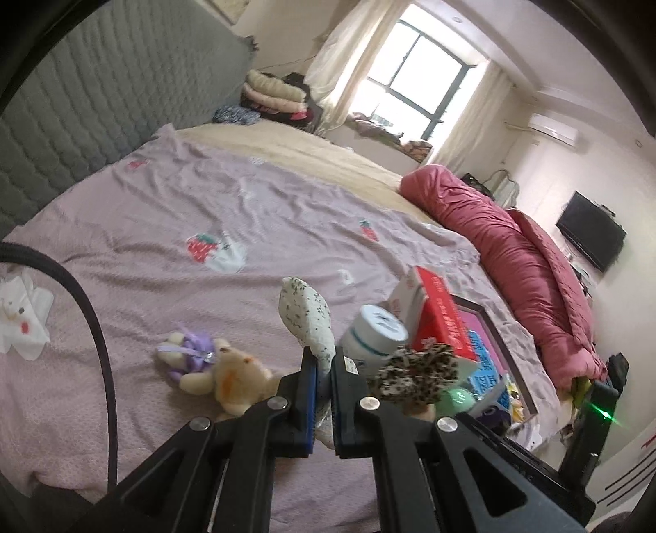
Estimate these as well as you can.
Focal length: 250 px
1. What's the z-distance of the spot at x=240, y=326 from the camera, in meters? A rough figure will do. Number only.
0.25
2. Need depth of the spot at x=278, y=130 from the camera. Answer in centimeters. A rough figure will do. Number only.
123
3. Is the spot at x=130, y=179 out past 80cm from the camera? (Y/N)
N
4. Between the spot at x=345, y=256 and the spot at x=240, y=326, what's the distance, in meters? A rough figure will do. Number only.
0.27
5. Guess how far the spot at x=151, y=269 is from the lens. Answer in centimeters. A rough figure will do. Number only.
24
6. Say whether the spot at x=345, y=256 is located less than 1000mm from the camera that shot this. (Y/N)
Y
